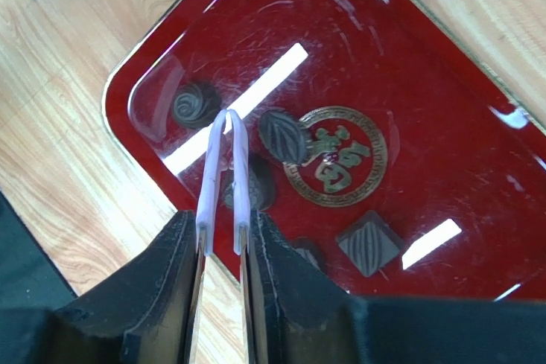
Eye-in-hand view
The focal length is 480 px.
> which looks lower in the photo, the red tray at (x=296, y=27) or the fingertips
The fingertips
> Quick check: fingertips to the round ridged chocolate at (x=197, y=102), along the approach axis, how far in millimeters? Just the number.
115
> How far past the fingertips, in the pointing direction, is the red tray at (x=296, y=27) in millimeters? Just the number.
145
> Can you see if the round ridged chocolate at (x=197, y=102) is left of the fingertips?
Yes
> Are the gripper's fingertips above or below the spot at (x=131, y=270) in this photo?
Above
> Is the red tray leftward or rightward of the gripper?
right
